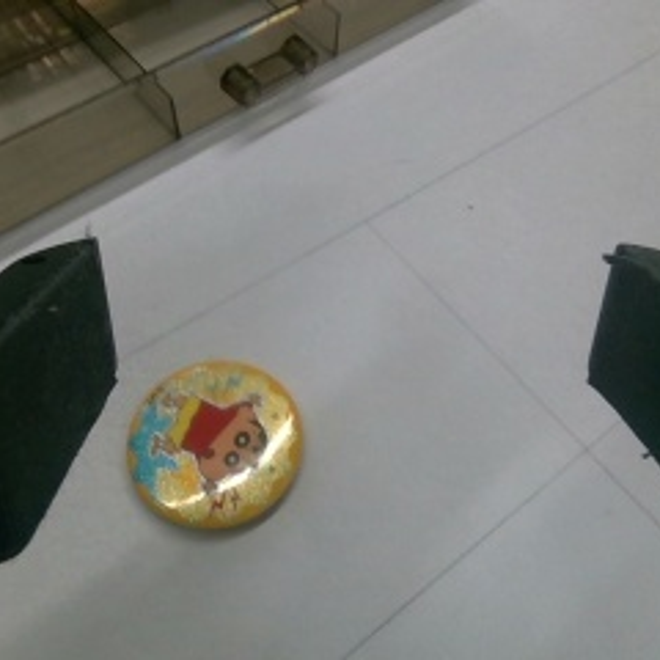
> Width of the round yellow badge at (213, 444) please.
4.2 cm
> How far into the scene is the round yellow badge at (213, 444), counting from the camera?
14.7 cm
